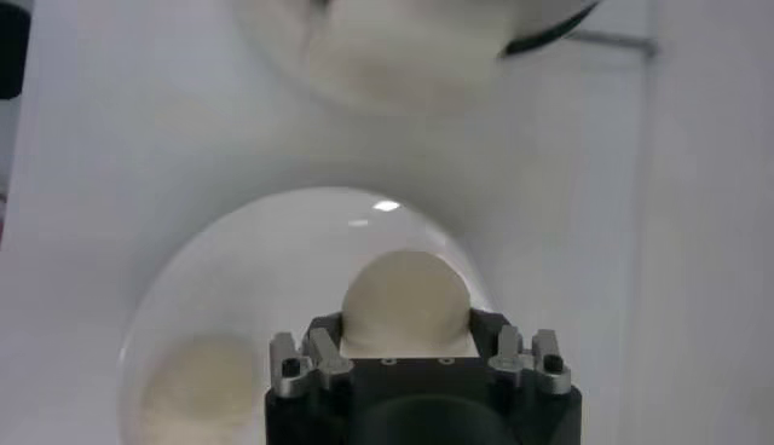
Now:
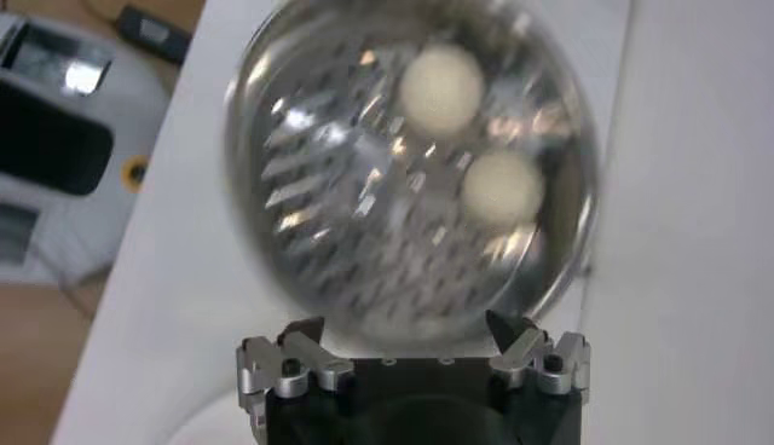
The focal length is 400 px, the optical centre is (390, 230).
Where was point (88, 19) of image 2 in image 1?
out of view
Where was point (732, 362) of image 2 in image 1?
out of view
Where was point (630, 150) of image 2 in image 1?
out of view
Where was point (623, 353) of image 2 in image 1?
[695, 156]
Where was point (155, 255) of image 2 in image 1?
[86, 50]
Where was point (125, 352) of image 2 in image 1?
[70, 185]
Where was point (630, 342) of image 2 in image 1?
[702, 143]
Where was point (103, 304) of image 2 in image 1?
[21, 120]
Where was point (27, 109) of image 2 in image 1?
out of view
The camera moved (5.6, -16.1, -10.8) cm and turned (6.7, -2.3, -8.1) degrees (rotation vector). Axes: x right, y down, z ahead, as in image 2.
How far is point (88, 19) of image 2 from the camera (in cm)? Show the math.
In image 1: out of view, so can't triangulate
Depth ≈ 107.4 cm
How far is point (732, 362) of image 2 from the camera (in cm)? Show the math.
In image 1: out of view, so can't triangulate
Depth ≈ 62.7 cm
